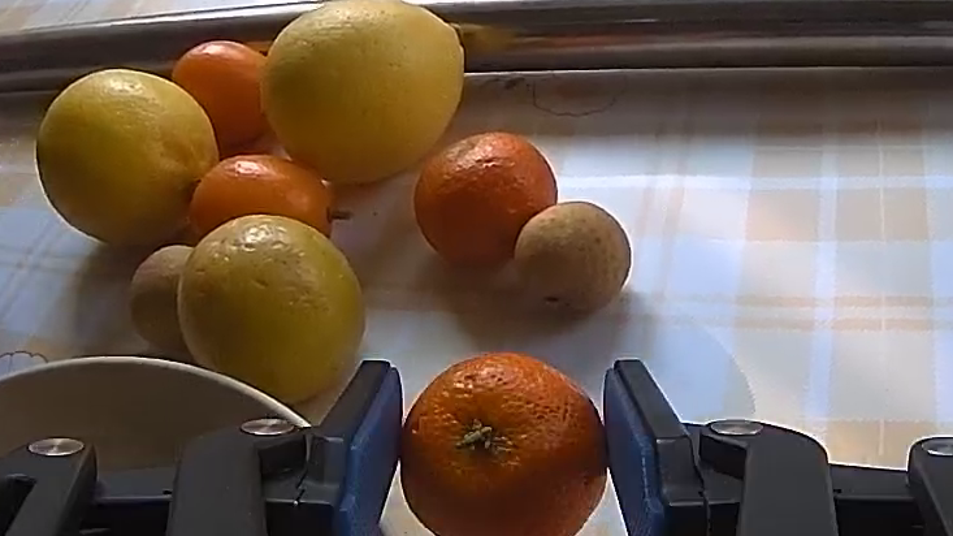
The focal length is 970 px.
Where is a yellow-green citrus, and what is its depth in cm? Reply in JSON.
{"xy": [272, 311], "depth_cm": 22.2}
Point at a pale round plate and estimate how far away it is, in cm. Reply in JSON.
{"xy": [118, 392], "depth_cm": 22.5}
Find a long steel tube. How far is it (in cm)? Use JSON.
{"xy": [938, 18], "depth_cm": 26.8}
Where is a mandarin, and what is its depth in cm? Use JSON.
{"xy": [486, 199], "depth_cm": 24.9}
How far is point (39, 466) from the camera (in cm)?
8.3
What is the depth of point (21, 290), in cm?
30.3
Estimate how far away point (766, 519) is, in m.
0.079
